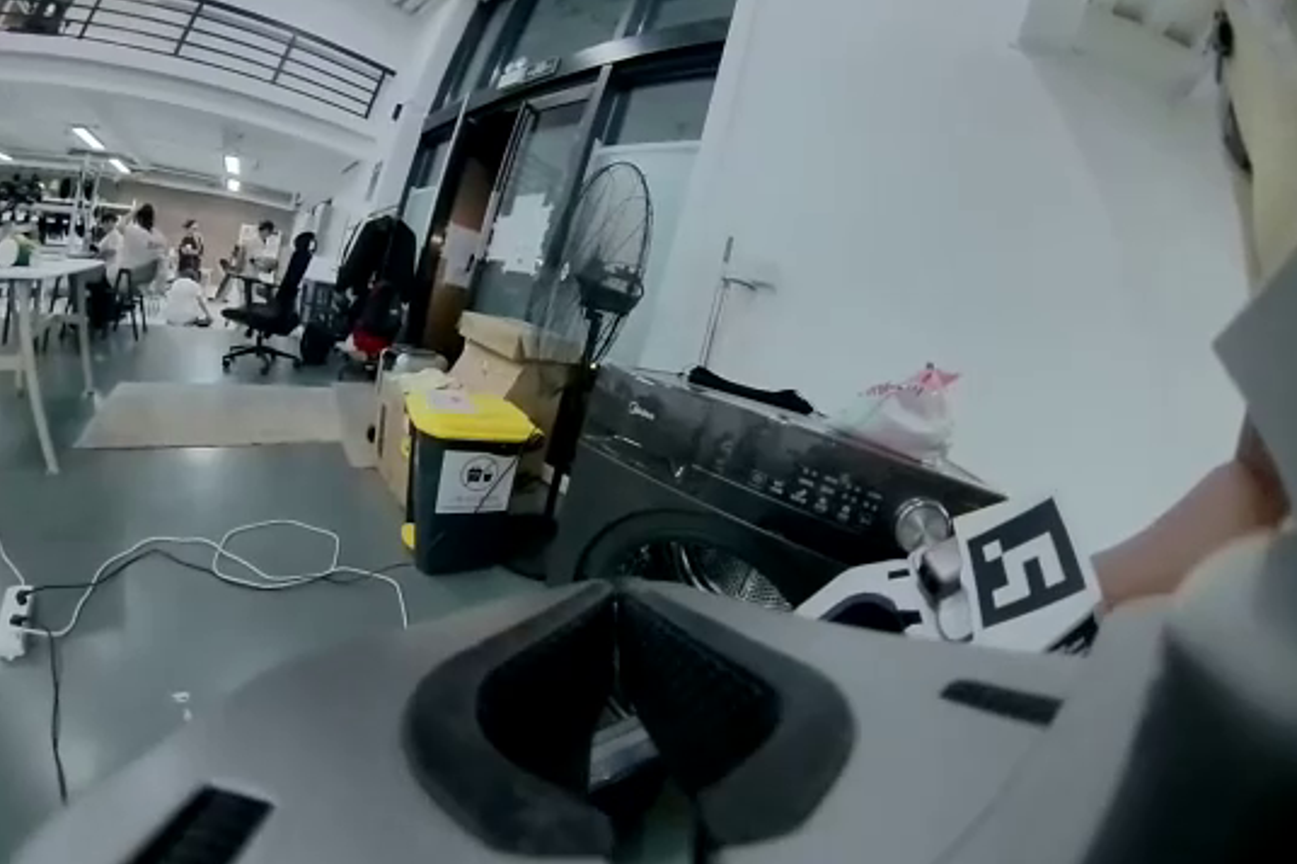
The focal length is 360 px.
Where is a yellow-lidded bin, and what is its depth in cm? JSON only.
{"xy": [468, 482], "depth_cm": 103.7}
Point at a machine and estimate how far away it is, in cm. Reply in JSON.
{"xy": [780, 492], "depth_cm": 41.2}
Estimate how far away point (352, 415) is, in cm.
201.2
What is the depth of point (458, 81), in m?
3.06
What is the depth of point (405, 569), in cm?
104.4
